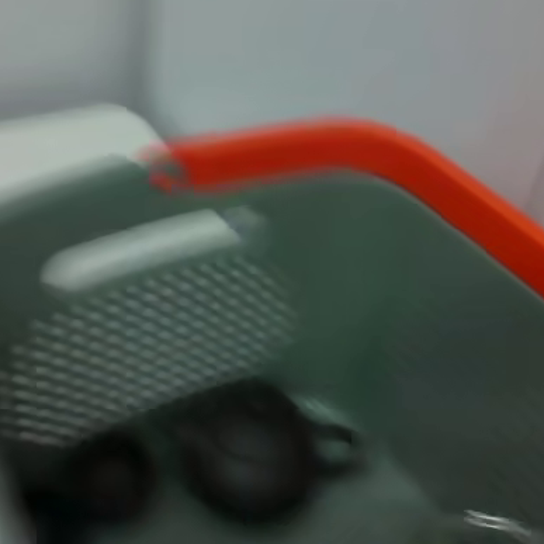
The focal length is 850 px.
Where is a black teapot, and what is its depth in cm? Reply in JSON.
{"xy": [252, 460], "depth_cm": 43.3}
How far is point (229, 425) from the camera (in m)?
0.442
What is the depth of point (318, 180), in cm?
42.5
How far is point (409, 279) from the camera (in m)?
0.432
